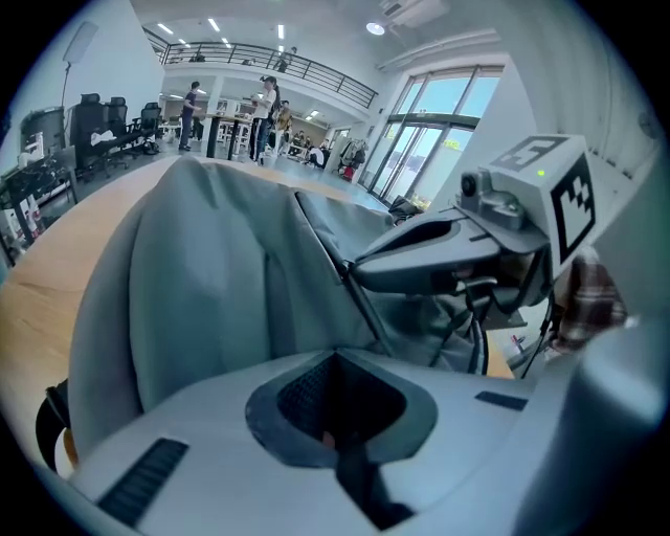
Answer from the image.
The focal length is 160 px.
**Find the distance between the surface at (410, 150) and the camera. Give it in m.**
3.27

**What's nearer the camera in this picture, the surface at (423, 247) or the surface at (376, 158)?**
surface at (423, 247)

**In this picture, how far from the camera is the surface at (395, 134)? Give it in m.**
3.60

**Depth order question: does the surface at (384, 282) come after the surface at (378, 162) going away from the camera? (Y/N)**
N

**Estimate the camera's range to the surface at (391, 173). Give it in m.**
3.84

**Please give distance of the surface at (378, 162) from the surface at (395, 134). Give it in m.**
1.00

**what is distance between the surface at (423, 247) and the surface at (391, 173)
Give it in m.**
4.84

